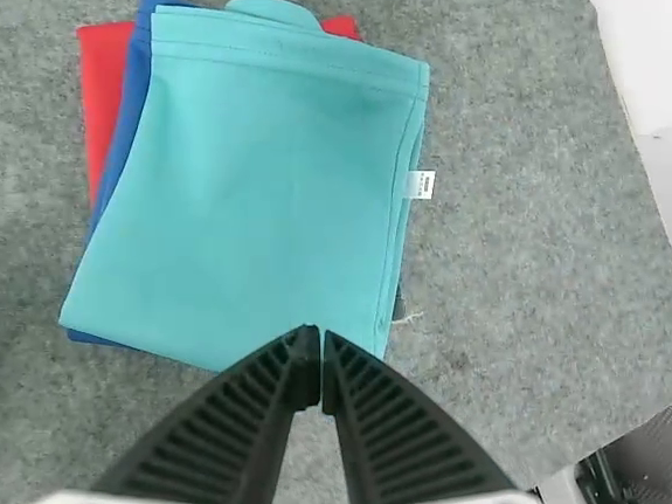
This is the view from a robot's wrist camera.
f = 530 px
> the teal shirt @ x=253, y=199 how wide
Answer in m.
0.148
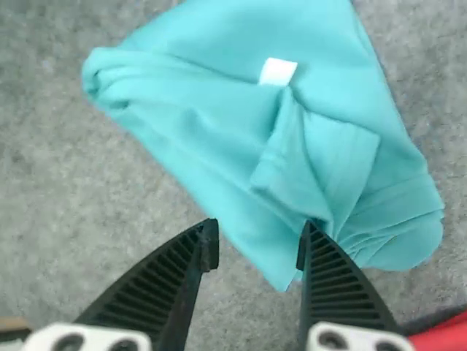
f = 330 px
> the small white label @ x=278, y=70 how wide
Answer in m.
0.015
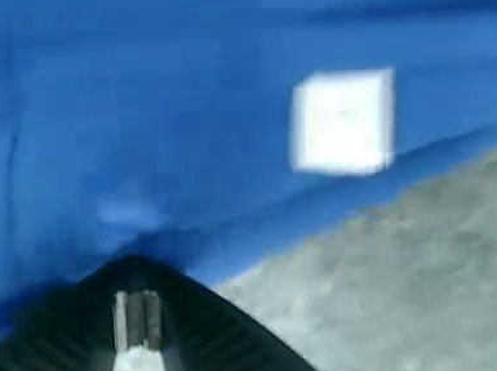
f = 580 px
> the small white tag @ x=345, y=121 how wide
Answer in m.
0.022
